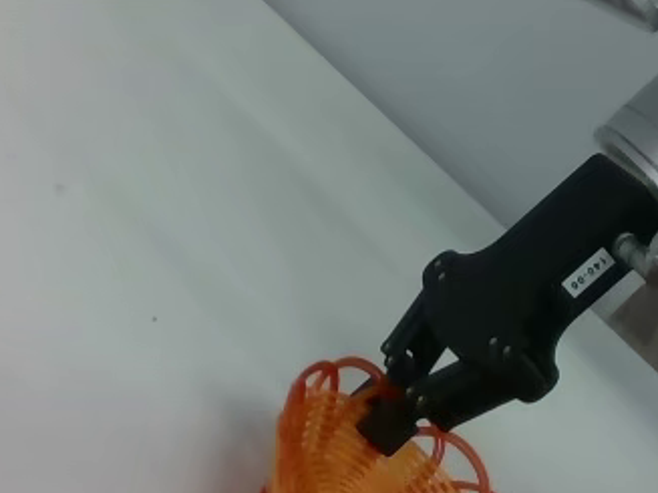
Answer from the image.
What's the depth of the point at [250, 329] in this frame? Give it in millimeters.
542 mm
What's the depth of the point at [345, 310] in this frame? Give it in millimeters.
613 mm
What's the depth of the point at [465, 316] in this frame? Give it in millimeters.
410 mm
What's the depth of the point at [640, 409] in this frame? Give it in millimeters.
776 mm
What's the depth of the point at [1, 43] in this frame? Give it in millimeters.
593 mm
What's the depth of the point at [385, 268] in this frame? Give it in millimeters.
686 mm
